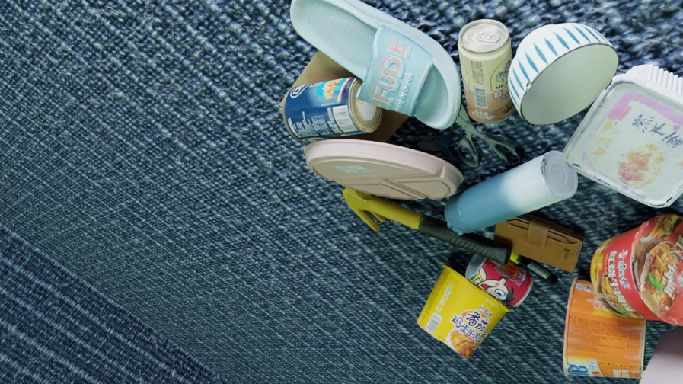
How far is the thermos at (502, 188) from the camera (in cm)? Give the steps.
Edges: (447, 225), (572, 168)
Real size across the line of sight ≈ 18.8 cm
Size in the image = √((572 − 447)² + (225 − 168)²) = 137 px
Focal length ≈ 700 px
Distance = focal length × real size / size in the image = 700 × 18.8 / 137 = 96.1 cm
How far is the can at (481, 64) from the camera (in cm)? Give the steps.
Edges: (481, 18), (491, 123)
Real size across the line of sight ≈ 12.1 cm
Size in the image = √((491 − 481)² + (123 − 18)²) = 105 px
Distance = focal length × real size / size in the image = 700 × 12.1 / 105 = 80.7 cm
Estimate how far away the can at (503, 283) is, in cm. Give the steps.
Edges: (471, 258), (528, 295)
Real size across the line of sight ≈ 10.9 cm
Size in the image = √((528 − 471)² + (295 − 258)²) = 68 px
Distance = focal length × real size / size in the image = 700 × 10.9 / 68 = 112.2 cm
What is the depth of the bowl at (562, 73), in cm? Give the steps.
Edges: (508, 73), (615, 73)
Real size across the line of sight ≈ 11.2 cm
Size in the image = 615 − 508 = 107 px
Distance = focal length × real size / size in the image = 700 × 11.2 / 107 = 73.3 cm
